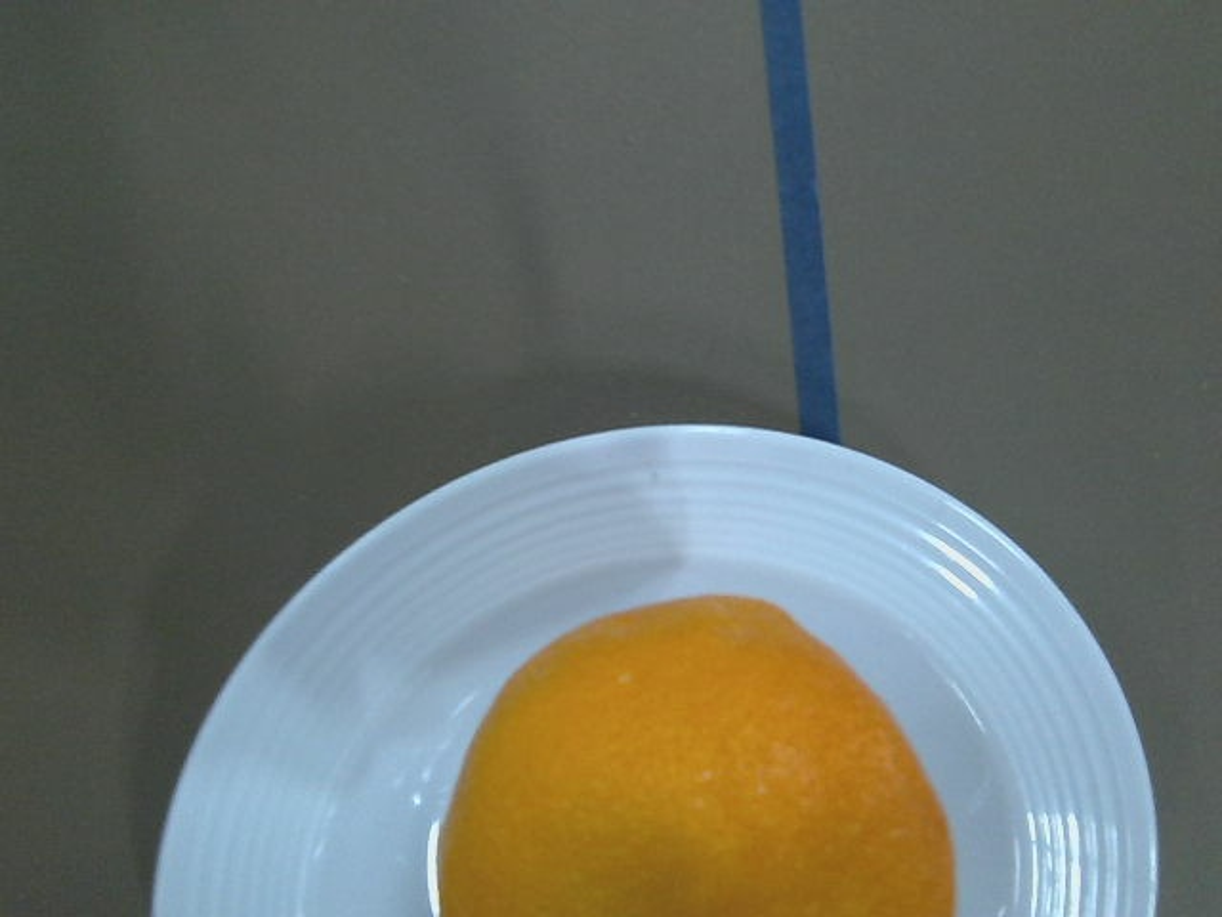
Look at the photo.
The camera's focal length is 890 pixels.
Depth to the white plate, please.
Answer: Around 19.2 centimeters.
